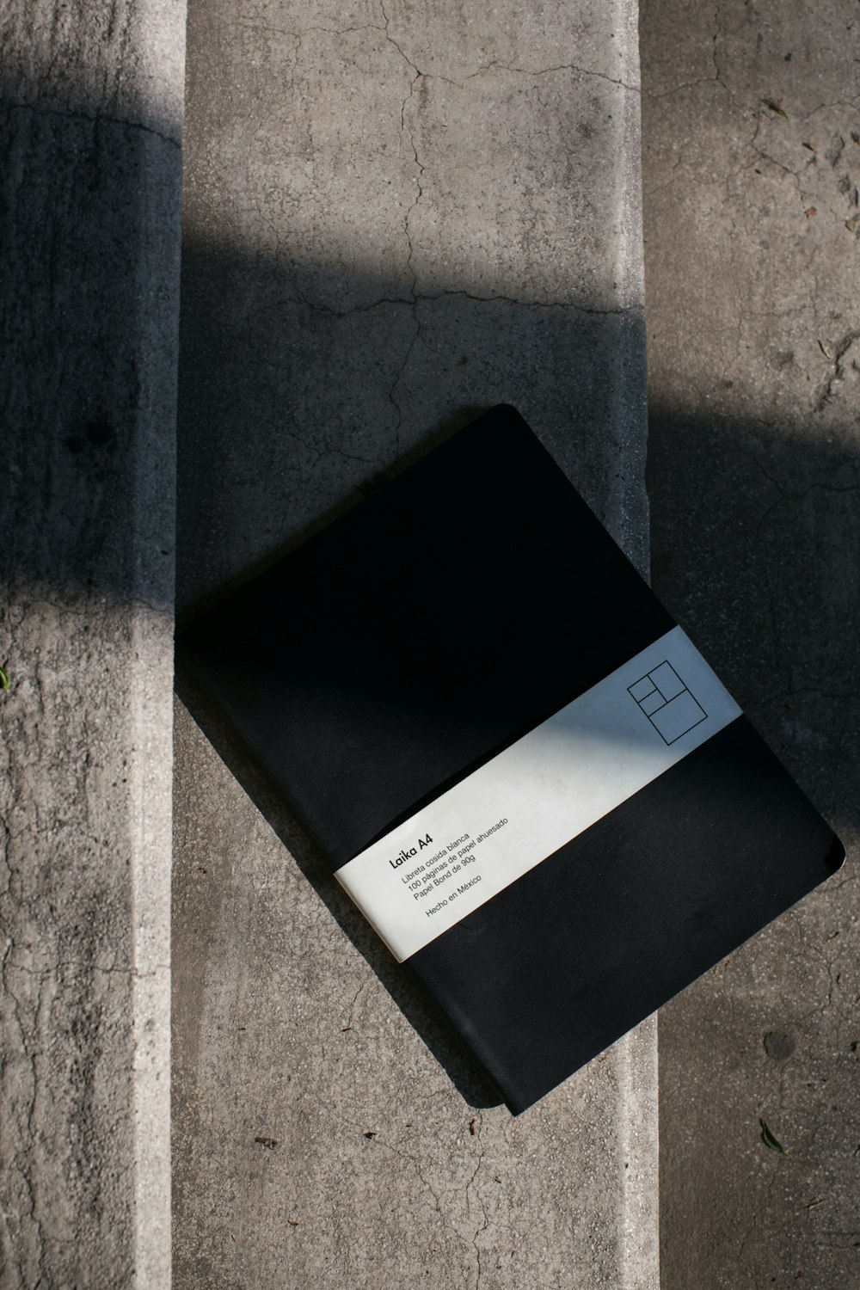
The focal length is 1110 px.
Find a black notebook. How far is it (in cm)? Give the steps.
Position in the image: (508, 752)
Opposite edges: (338, 520), (678, 990)
Size in the image = sqrt((678 - 338)**2 + (990 - 520)**2) = 580 px
Actual size ~ 29.2 cm
Distance = focal length * actual size / size in the image = 1110 * 29.2 / 580 = 55.9 cm
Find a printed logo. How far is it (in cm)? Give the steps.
Position in the image: (666, 702)
Opposite edges: (646, 672), (686, 732)
Size in the image = sqrt((686 - 646)**2 + (732 - 672)**2) = 72 px
Actual size ~ 3.7 cm
Distance = focal length * actual size / size in the image = 1110 * 3.7 / 72 = 57.0 cm
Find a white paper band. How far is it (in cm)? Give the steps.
Position in the image: (537, 794)
Opposite edges: (366, 918), (710, 670)
Size in the image = sqrt((710 - 366)**2 + (918 - 670)**2) = 424 px
Actual size ~ 21.2 cm
Distance = focal length * actual size / size in the image = 1110 * 21.2 / 424 = 55.5 cm
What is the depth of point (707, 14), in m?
0.70
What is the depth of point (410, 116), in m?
0.60
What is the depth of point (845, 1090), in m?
0.63
